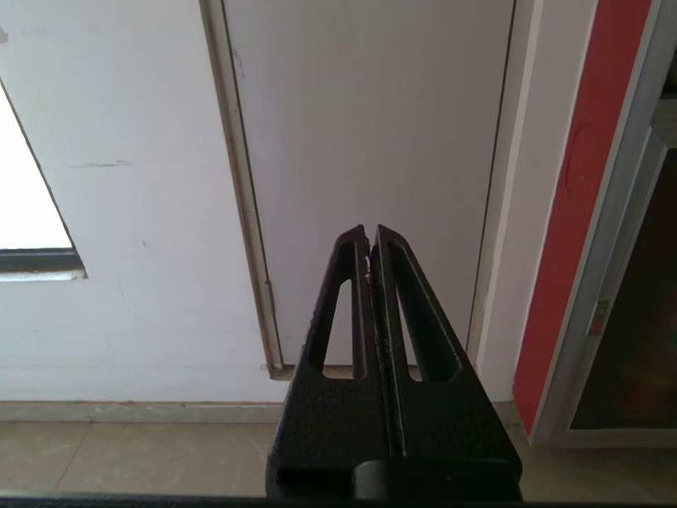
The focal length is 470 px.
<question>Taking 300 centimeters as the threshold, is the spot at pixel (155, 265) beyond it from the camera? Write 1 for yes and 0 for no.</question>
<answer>0</answer>
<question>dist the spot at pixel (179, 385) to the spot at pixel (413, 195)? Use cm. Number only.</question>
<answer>89.1</answer>
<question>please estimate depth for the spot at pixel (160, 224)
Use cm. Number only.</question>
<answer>104.5</answer>
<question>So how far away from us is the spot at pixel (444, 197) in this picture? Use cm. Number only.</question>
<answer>100.8</answer>
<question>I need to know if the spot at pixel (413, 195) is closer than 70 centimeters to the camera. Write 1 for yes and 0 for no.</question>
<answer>0</answer>
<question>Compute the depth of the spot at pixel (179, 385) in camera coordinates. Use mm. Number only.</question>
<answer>1359</answer>
